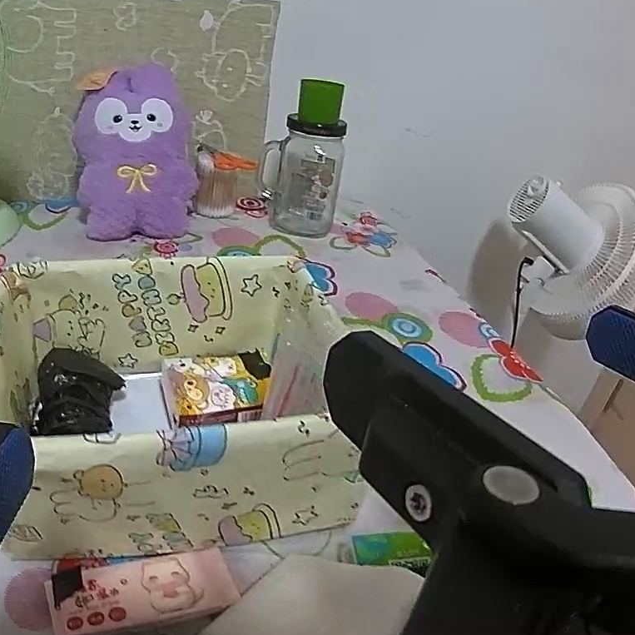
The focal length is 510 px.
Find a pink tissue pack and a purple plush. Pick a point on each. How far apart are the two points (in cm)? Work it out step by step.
Pink tissue pack: pixel (170, 588), depth ≈ 21.4 cm
Purple plush: pixel (133, 130), depth ≈ 55.2 cm
Difference across the image ≈ 33.1 cm
Depth difference = 55.2 - 21.4 = 33.8 cm
Straight-line distance = √(difference across the image² + depth difference²) = √(33.1² + 33.8²) = 47.3 cm
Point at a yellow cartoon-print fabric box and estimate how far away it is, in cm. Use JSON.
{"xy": [188, 487], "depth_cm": 20.8}
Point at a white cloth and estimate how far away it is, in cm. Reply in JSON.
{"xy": [318, 626], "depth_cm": 17.3}
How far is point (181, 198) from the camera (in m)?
0.579
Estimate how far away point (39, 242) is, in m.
0.548
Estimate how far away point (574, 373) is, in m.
1.166
